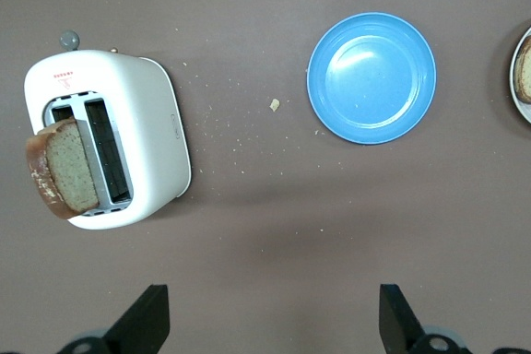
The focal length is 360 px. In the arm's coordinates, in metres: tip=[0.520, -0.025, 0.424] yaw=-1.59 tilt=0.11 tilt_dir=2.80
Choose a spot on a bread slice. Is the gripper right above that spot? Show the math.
Bread slice: pixel (56, 157)
Spot straight below the gripper: (300, 145)
Gap right in the picture ≈ -0.257 m
Gap up in the picture ≈ 0.025 m, ignoring height (the point only appears below the landing spot because of the viewpoint)
Picture right, in the arm's axes = (cos(yaw), sin(yaw)) = (cos(-1.59), sin(-1.59)) = (-0.019, -1.000)
Picture up, in the arm's axes = (-sin(yaw), cos(yaw)) = (1.000, -0.019)
Move = gap right × picture right + gap up × picture up = -0.257 × (-0.019, -1.000) + 0.025 × (1.000, -0.019) = (0.030, 0.257) m
New position = tip + move = (0.520, -0.025) + (0.030, 0.257) = (0.550, 0.232) m
Length of the move = √(0.030² + 0.257²) = 0.259 m
Lined up (within 0.02 m)? 0.259 ≥ 0.02, so no
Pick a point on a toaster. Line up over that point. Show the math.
Toaster: pixel (117, 95)
Spot straight below the gripper: (300, 145)
Gap right in the picture ≈ -0.212 m
Gap up in the picture ≈ 0.088 m
Picture right, in the arm's axes = (cos(yaw), sin(yaw)) = (cos(-1.59), sin(-1.59)) = (-0.019, -1.000)
Picture up, in the arm's axes = (-sin(yaw), cos(yaw)) = (1.000, -0.019)
Move = gap right × picture right + gap up × picture up = -0.212 × (-0.019, -1.000) + 0.088 × (1.000, -0.019) = (0.092, 0.210) m
New position = tip + move = (0.520, -0.025) + (0.092, 0.210) = (0.612, 0.185) m
Length of the move = √(0.092² + 0.210²) = 0.229 m
Already lined up (within 0.02 m)? 0.229 ≥ 0.02, so no
